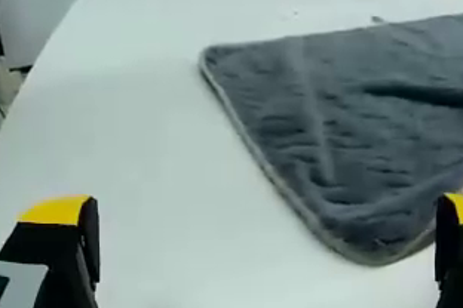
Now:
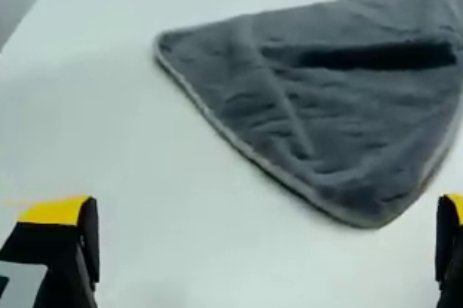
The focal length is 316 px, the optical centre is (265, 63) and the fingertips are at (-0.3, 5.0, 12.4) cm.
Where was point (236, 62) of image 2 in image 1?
[280, 83]
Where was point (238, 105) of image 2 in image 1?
[271, 126]
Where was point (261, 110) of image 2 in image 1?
[292, 133]
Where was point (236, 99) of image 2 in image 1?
[270, 120]
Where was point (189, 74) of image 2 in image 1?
[230, 90]
